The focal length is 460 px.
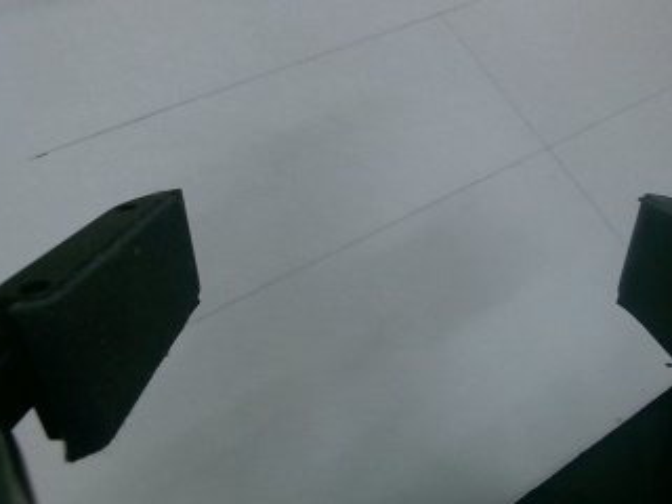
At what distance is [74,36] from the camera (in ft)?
0.720

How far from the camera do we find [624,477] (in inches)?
5.87

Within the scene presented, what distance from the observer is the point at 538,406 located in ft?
0.524

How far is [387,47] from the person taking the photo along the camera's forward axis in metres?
0.223

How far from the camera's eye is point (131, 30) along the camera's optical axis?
22.3 centimetres

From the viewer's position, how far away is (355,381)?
0.533 ft

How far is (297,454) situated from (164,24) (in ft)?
0.664

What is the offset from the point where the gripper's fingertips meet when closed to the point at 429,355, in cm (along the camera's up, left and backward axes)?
(-4.3, -2.0, -5.9)

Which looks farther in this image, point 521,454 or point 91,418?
point 521,454

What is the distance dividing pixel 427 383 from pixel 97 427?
117 mm

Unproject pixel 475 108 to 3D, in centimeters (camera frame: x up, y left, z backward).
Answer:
(6.8, -6.6, -21.0)

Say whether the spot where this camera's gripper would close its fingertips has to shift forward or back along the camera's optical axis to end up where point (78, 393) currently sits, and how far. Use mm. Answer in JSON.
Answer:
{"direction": "back", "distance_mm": 40}

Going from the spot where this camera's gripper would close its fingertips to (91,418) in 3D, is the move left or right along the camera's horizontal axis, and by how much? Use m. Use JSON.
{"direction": "left", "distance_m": 0.050}

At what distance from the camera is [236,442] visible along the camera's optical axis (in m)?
0.154

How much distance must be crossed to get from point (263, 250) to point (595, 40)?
205mm

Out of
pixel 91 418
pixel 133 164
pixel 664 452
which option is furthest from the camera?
pixel 133 164

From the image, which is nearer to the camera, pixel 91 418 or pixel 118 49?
pixel 91 418

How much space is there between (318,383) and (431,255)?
0.218 ft

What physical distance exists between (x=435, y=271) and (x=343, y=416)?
65 millimetres

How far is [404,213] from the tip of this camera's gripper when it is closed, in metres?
0.084

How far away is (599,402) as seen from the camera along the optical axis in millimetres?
160

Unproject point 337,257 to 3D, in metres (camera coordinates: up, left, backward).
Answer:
(-0.002, -0.001, -0.181)

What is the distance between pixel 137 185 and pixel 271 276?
0.220ft

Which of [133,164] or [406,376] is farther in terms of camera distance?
[133,164]

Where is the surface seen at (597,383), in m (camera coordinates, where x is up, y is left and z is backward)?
(-0.050, -0.099, -0.163)

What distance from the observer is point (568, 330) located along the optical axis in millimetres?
170

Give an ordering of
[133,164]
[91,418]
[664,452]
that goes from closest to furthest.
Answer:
1. [91,418]
2. [664,452]
3. [133,164]
